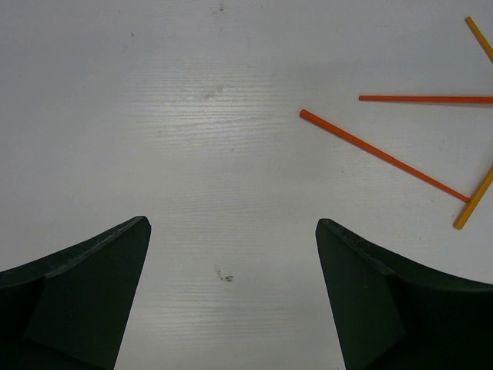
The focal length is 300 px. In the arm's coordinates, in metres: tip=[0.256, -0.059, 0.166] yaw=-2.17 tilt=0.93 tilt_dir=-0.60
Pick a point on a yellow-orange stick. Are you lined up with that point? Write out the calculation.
Yellow-orange stick: pixel (483, 186)
Spot straight below the gripper: (238, 213)
Offset right in the image ~ 0.240 m
Offset up in the image ~ 0.026 m
Image right, in the arm's axes = (cos(yaw), sin(yaw)) = (cos(-2.17), sin(-2.17)) = (-0.564, -0.826)
Image up, in the arm's axes = (-sin(yaw), cos(yaw)) = (0.826, -0.564)
Move = offset right * image right + offset up * image up = 0.240 * (-0.564, -0.826) + 0.026 * (0.826, -0.564) = (-0.114, -0.213) m
Goal = tip + move = (0.256, -0.059) + (-0.114, -0.213) = (0.142, -0.272) m
Distance to move = sqrt((-0.114)**2 + (-0.213)**2) = 0.242 m
Lined up (within 0.02 m)? 0.242 >= 0.02, so no
